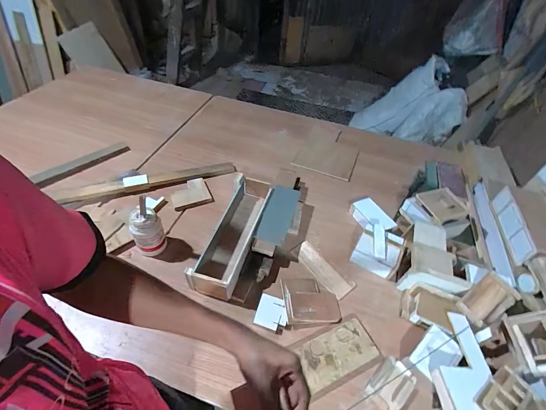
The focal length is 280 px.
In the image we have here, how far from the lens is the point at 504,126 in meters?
1.926

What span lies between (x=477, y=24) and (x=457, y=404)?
265.4 cm

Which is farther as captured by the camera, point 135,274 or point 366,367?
point 366,367

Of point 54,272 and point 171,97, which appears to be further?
point 171,97

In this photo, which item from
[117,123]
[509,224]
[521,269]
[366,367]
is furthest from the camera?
[117,123]

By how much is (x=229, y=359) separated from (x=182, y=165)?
0.708m

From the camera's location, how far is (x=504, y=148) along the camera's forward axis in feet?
6.293

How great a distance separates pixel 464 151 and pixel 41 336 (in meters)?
1.554

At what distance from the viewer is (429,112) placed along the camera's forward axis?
2.230 metres

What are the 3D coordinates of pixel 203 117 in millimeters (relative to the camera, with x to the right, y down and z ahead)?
(-324, -404, 1312)

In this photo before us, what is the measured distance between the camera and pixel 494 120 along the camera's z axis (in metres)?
1.989

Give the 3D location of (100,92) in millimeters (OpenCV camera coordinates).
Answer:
(-926, -605, 1506)

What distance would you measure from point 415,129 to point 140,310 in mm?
2443

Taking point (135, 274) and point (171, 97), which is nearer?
point (135, 274)

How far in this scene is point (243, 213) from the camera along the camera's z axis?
0.920m

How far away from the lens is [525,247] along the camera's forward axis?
2.681 ft

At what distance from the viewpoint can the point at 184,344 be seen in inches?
25.43

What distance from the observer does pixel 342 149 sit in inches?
46.38

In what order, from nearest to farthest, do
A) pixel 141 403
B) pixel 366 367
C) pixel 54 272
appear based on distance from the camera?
pixel 54 272
pixel 141 403
pixel 366 367

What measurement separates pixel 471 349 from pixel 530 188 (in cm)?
72.3

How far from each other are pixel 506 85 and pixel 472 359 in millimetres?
2005

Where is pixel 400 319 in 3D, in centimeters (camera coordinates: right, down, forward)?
(32.1, 28.8, 71.6)

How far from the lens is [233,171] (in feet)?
3.518
